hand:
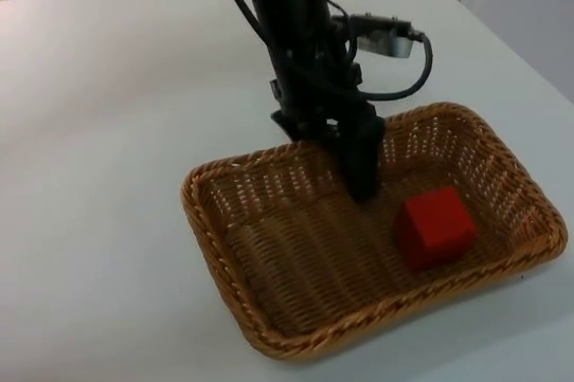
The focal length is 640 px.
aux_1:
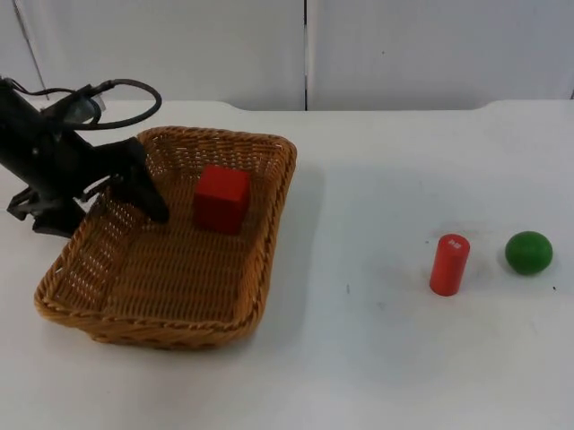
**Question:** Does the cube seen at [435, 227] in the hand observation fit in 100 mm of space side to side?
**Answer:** yes

